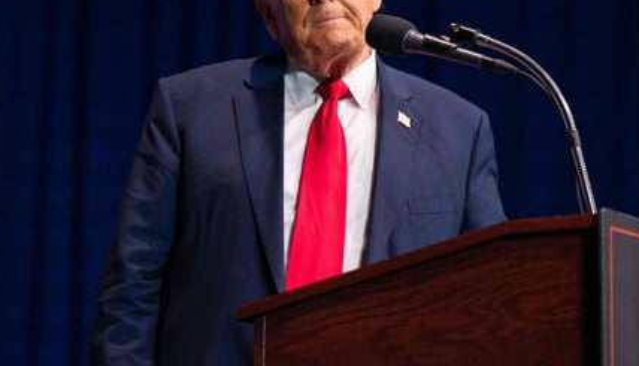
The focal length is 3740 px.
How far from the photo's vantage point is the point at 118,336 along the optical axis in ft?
15.3

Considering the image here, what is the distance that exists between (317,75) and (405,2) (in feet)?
21.6

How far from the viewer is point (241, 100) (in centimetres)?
498

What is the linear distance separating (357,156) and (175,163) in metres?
0.24

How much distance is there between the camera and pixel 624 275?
3.36 metres

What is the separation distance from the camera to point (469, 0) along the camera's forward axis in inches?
453

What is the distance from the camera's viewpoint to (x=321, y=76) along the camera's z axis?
5.01 m

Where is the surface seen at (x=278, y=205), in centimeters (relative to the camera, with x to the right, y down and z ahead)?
(-5, 3, 472)

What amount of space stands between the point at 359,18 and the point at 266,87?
0.16 m

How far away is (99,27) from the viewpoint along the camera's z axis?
1217 cm

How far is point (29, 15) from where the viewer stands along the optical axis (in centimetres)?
1220

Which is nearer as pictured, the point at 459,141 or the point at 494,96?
the point at 459,141

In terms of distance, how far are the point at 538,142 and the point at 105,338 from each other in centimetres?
667

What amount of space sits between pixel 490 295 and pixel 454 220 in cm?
135

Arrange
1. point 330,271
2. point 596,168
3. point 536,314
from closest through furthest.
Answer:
point 536,314 → point 330,271 → point 596,168

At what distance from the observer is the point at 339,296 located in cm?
380

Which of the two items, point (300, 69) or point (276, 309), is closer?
point (276, 309)

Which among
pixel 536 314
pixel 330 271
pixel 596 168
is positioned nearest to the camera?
pixel 536 314

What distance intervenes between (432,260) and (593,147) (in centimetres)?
750

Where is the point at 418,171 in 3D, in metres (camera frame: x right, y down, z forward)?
(0.13, -0.02, 4.85)

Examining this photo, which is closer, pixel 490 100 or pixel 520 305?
pixel 520 305

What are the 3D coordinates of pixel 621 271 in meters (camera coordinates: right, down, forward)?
(0.27, 0.08, 3.36)

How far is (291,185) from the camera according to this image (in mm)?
4805
